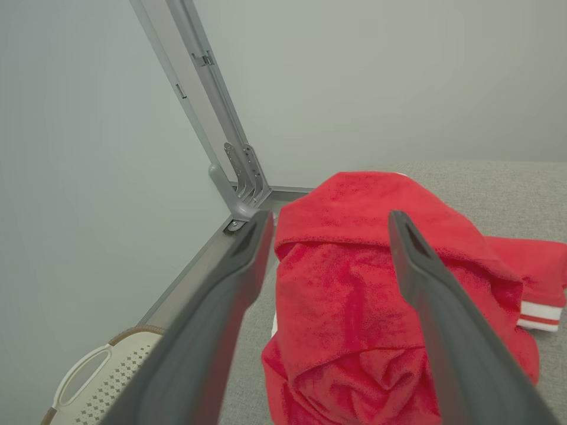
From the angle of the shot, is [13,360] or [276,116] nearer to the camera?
[13,360]

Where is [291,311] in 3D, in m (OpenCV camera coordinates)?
(0.005, 0.055, 0.161)

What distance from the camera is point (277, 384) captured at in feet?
0.57

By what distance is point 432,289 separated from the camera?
0.07 m

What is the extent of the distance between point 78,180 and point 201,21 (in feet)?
1.47

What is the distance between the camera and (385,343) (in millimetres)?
135

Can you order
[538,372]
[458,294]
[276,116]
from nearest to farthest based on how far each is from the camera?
[458,294] → [538,372] → [276,116]

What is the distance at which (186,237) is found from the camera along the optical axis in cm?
78.9

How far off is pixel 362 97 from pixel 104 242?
62.6 centimetres

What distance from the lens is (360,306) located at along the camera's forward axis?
14.5 cm

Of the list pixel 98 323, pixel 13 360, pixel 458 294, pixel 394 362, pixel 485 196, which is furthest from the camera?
pixel 98 323

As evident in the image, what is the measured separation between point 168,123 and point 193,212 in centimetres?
23.1

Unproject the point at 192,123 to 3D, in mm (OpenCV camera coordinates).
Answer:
(-225, -225, 743)

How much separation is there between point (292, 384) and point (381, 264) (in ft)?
0.26

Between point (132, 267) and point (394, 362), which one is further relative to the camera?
point (132, 267)

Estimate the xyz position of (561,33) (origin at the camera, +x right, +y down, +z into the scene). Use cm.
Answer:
(45.0, -29.2, 38.7)

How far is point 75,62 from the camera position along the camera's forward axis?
1.729ft

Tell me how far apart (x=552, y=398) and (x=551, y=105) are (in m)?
0.55

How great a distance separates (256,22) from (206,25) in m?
0.14

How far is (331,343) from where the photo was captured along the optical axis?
14.6 centimetres

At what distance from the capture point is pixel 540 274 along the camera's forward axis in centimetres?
16.3

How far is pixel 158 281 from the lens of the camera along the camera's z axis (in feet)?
2.42

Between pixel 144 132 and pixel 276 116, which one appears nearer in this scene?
pixel 144 132
